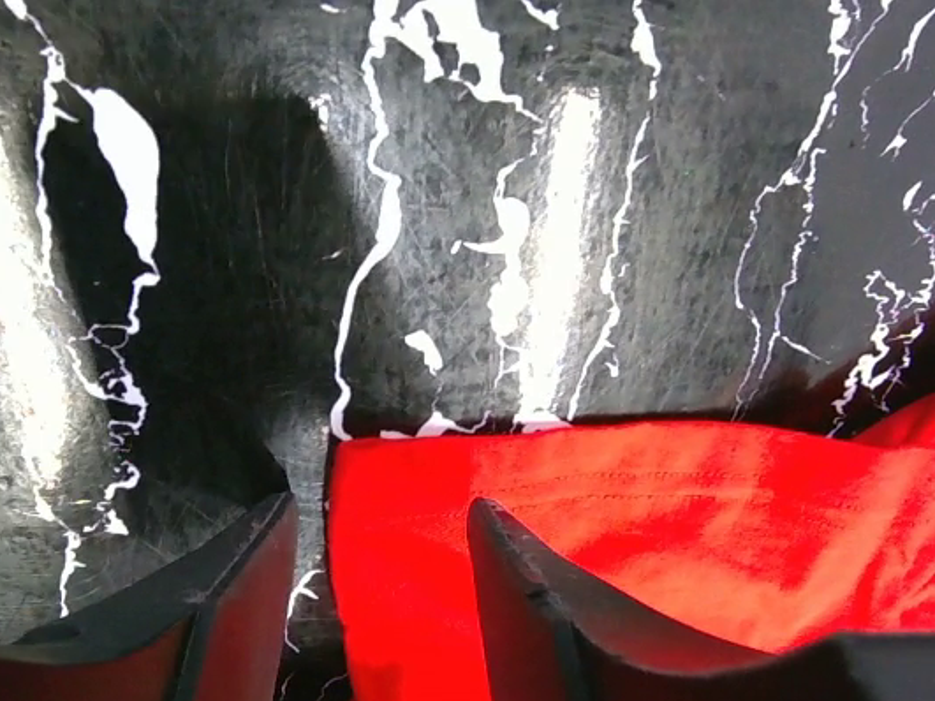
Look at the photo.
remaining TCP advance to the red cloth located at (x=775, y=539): 1.3 cm
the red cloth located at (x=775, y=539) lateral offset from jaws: 10.4 cm to the right
